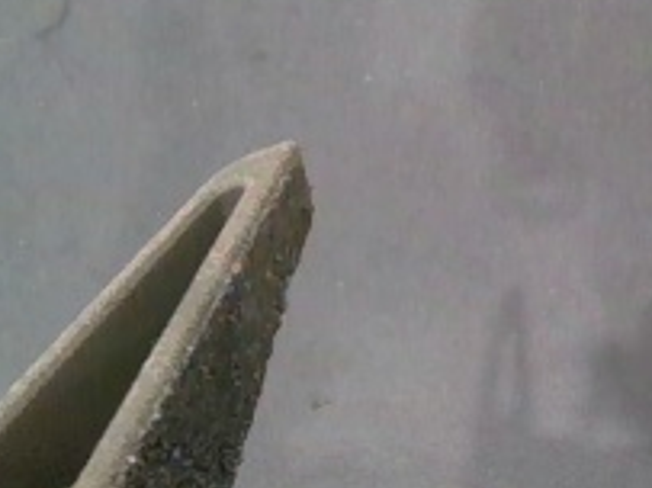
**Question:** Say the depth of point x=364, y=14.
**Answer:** 31.5 centimeters

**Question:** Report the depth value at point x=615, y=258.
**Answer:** 29.0 centimeters

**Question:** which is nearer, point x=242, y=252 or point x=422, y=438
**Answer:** Point x=242, y=252

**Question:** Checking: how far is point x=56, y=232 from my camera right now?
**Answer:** 34.1 centimeters

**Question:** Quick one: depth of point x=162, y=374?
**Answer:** 9.4 centimeters

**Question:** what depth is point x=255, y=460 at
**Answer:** 31.8 centimeters

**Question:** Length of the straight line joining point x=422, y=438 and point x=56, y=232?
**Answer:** 12.5 centimeters

